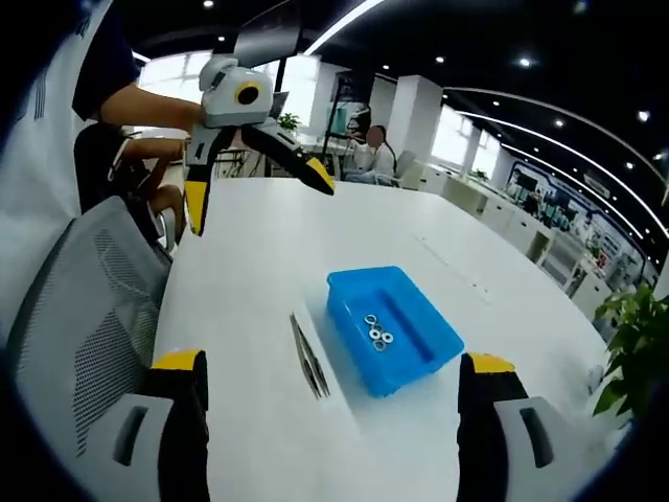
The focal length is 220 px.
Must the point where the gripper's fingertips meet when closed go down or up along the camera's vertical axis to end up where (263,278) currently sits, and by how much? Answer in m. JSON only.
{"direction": "up", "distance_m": 0.026}

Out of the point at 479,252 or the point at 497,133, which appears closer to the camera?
the point at 479,252

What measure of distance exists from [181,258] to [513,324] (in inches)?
26.09

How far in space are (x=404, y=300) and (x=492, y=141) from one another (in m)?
6.713

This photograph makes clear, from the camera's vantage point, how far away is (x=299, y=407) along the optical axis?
0.599ft

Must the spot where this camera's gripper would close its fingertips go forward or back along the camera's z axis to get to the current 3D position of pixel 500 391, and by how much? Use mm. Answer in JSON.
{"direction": "back", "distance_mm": 70}

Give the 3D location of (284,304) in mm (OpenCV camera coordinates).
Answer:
(-72, 68, 298)

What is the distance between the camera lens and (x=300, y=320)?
281 mm

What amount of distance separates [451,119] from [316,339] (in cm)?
575.6

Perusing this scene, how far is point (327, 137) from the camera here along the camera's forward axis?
1.855m

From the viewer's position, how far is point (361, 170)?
7.721ft

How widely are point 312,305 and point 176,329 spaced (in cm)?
19.3

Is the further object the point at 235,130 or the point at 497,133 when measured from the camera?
the point at 497,133

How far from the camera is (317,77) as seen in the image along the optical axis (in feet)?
10.588

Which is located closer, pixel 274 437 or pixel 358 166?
pixel 274 437

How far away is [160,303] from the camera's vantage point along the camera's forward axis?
0.266 meters

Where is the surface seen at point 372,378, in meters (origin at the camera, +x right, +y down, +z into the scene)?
(0.038, 0.128, 0.205)

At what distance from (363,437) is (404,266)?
13.40 inches

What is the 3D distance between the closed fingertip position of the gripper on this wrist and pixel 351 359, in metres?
0.136

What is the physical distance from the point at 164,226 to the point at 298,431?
3.151 feet

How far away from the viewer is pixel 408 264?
45.4cm

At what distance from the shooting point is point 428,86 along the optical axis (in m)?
3.080

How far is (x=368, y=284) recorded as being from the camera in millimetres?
328

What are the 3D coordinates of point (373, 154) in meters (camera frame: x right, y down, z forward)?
(0.414, -1.131, 2.249)

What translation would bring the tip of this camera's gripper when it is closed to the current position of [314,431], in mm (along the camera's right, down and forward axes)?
(-25, 107, 37)

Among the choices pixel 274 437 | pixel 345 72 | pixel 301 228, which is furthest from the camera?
pixel 345 72

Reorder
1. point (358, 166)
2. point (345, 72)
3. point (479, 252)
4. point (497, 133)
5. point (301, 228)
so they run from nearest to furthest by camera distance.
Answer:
1. point (301, 228)
2. point (479, 252)
3. point (345, 72)
4. point (358, 166)
5. point (497, 133)
